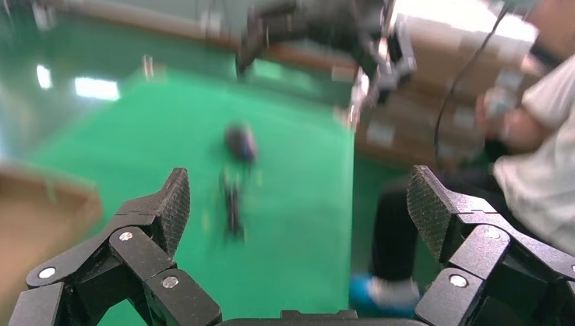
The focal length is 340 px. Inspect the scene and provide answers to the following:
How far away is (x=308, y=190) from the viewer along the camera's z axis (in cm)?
49.8

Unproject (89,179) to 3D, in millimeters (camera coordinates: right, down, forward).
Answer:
(-266, 23, 447)

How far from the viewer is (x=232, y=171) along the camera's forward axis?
0.498 metres

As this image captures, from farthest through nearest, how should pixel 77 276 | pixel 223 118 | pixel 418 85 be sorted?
pixel 418 85 > pixel 223 118 > pixel 77 276

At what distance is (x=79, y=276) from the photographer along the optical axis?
0.092 metres

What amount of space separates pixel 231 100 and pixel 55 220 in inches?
12.89

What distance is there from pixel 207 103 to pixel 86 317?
524mm

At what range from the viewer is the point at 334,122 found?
61.5 cm

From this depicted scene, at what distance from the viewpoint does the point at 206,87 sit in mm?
620

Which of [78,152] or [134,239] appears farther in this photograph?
[78,152]

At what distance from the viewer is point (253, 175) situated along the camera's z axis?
49.9 cm

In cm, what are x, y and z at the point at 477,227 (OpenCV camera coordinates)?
(6.1, 2.1, 10.9)

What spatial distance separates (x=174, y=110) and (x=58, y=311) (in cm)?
52.0

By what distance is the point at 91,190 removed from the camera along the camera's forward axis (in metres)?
0.408

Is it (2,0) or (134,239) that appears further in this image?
(2,0)

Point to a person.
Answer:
(555, 139)

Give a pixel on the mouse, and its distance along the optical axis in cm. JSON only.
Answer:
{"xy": [242, 141], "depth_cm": 52.3}

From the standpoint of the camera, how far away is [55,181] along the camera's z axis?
41.2 centimetres

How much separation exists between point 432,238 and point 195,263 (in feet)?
1.052
